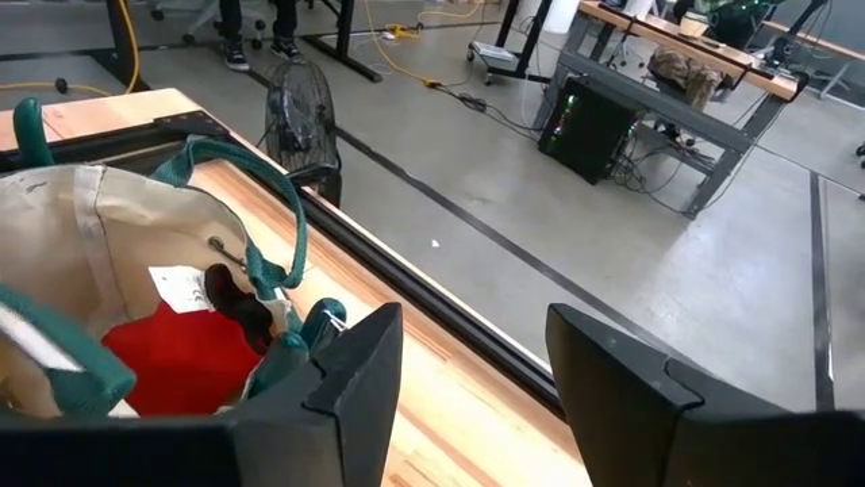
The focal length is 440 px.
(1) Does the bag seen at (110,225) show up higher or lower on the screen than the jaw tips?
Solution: higher
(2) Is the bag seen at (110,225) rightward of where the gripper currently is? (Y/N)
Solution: N
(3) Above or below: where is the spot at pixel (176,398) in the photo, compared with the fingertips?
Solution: below
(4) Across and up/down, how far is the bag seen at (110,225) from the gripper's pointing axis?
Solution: 0.221 m left / 0.030 m down
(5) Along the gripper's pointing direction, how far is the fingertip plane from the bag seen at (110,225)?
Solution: about 0.166 m
